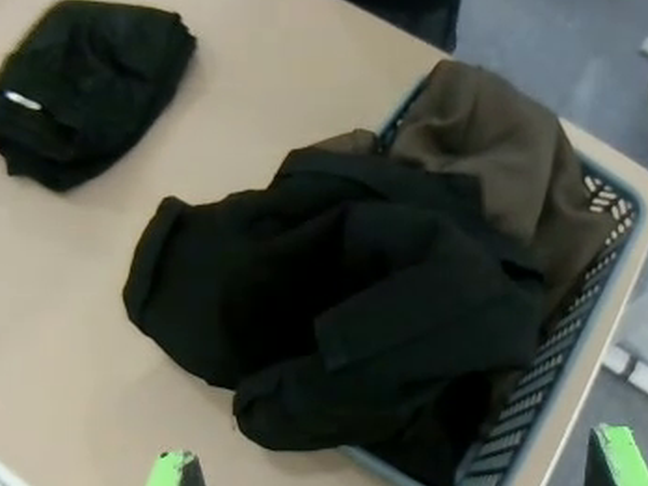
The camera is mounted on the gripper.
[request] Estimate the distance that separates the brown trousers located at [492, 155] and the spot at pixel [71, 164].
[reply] 15.0 inches.
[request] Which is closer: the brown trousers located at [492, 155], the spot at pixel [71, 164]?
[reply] The brown trousers located at [492, 155].
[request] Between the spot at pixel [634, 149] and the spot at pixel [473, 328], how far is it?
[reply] 64.9 inches.
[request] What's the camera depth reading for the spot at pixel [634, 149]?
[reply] 69.0 inches.
